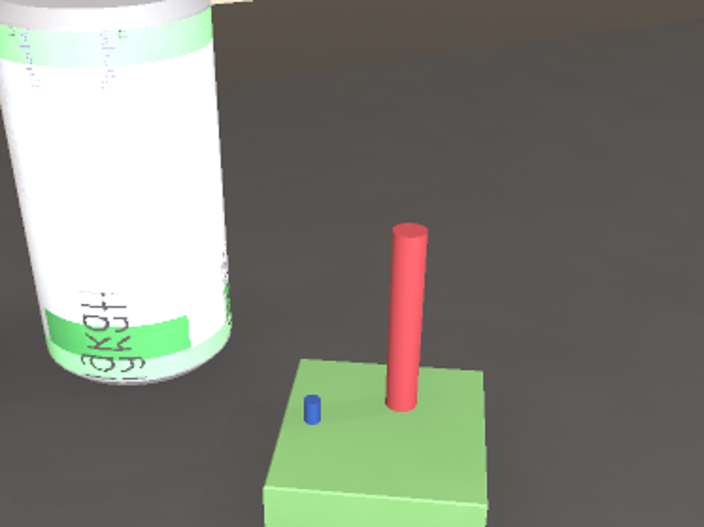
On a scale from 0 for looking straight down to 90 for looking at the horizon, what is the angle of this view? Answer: 64 deg.
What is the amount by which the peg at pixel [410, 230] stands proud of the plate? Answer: 2.2 inches.
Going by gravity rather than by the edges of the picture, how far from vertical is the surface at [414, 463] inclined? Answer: 90 deg.
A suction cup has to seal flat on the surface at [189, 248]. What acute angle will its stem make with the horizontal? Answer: 0 deg.
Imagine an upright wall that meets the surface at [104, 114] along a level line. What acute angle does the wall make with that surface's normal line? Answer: 90 deg.
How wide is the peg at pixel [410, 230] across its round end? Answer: 0.4 inches.
